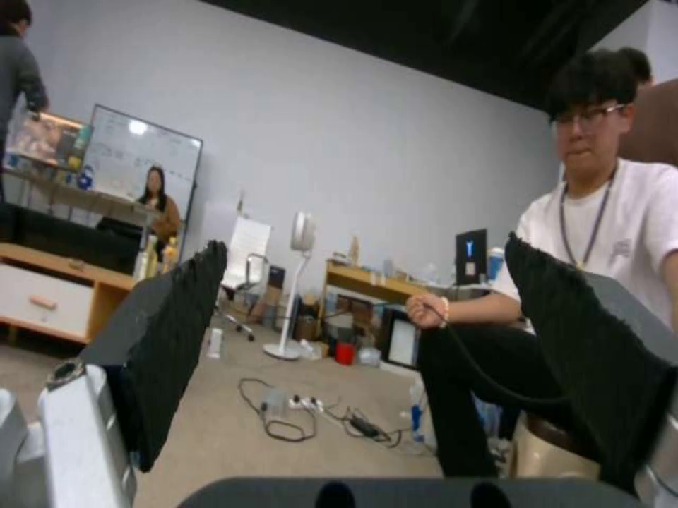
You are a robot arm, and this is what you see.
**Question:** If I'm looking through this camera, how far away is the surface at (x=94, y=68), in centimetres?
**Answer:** Approx. 447.5 centimetres.

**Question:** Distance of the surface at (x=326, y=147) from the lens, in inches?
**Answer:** Approx. 184.4 inches.

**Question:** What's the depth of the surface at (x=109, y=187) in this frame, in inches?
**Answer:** Approx. 110.2 inches.

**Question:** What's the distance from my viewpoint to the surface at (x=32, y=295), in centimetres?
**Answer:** Approx. 158.3 centimetres.

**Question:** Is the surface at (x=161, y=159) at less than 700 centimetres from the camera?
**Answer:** Yes.

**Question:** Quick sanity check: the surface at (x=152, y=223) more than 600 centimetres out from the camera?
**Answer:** No.

